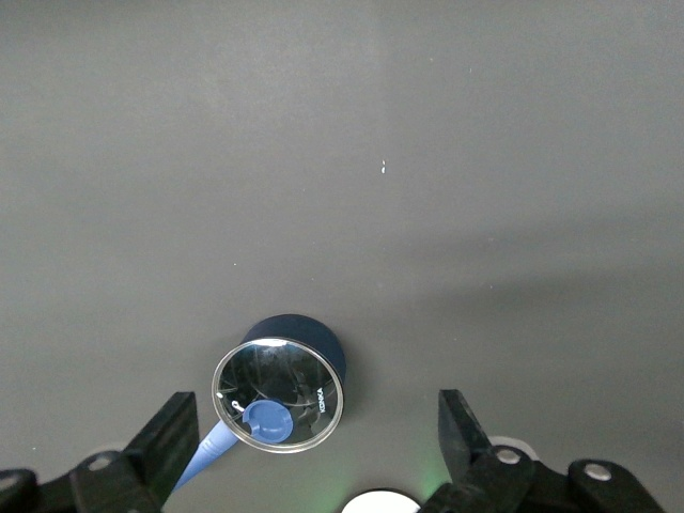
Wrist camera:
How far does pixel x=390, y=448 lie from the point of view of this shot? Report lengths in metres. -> 0.63 metres
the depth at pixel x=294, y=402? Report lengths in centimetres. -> 52 centimetres
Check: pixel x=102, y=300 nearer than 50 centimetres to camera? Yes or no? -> No
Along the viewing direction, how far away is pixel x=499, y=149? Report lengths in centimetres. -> 50 centimetres
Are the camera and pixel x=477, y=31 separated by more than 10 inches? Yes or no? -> Yes
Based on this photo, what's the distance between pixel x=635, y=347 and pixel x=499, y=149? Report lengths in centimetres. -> 33 centimetres
